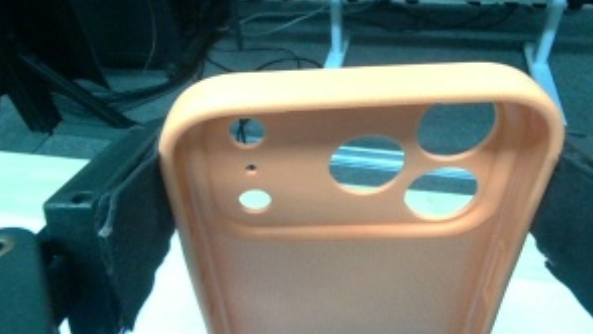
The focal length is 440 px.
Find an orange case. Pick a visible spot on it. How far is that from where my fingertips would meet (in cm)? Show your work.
Where the fingertips would meet: at (339, 145), depth ≈ 11.2 cm
Orange case: at (336, 278), depth ≈ 10.0 cm
Forward = object depth - fingertip depth = 10.0 - 11.2 = -1.2 cm
Right of the fingertips ≈ -0.2 cm
Down from the fingertips ≈ 3.0 cm
Distance = √(forward² + right² + down²) = √((-1.2)² + (-0.2)² + 3.0²) = 3.2 cm
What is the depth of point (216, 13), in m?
1.883
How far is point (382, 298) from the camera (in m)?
0.105
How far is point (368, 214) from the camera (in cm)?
9.3
